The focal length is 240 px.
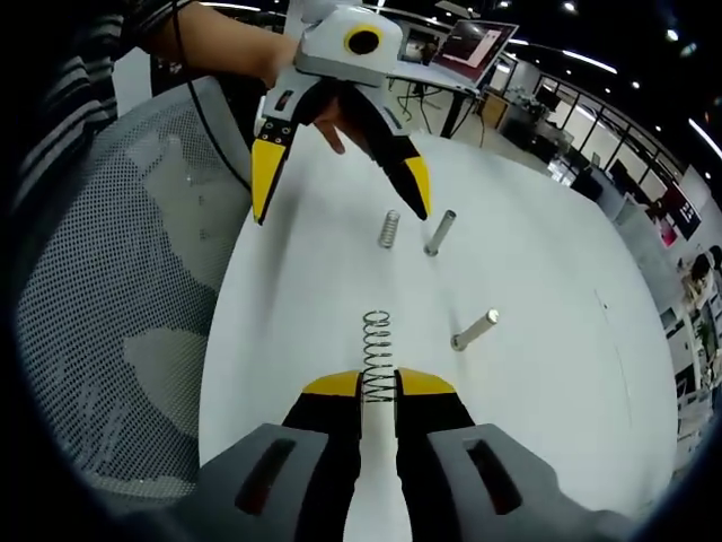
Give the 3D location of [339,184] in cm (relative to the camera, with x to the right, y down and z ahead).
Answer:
(-4.4, -11.6, 31.8)

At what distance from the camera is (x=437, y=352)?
0.193 metres

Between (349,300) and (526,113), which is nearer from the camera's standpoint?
(349,300)

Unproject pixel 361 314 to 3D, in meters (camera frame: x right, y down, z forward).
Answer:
(-0.008, 0.040, 0.204)

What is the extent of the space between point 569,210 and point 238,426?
80.7 centimetres

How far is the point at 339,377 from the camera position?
0.328 feet

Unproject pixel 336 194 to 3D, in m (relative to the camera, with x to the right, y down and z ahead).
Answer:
(-0.044, -0.096, 0.302)

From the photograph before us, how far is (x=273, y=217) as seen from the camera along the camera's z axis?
258 mm

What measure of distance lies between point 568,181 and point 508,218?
512.0 cm

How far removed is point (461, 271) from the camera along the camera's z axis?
259 millimetres

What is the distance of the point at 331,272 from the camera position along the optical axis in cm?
22.5

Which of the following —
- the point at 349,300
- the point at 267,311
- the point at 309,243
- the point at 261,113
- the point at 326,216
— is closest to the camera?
the point at 261,113

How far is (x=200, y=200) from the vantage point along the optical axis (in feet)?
0.659

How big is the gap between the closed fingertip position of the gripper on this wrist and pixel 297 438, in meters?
0.079

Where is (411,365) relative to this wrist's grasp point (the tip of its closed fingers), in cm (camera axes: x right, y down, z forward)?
(2.9, 1.8, 5.7)

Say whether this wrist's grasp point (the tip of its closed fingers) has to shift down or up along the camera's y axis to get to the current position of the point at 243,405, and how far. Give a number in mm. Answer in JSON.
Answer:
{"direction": "down", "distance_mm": 40}

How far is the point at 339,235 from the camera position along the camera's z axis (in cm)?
25.7

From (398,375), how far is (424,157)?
17.17 inches

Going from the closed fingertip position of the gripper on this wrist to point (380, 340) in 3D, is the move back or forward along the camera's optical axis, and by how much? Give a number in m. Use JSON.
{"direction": "forward", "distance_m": 0.067}

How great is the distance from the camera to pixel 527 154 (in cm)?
358.6

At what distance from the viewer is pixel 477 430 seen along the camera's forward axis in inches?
2.06

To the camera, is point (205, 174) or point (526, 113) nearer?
point (205, 174)

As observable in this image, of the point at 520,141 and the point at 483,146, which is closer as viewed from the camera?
the point at 483,146

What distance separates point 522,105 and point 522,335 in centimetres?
533.8

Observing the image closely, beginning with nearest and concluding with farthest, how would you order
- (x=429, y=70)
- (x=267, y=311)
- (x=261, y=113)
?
(x=261, y=113) < (x=267, y=311) < (x=429, y=70)

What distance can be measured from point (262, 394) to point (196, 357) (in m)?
0.090

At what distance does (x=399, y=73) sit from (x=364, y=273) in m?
0.490
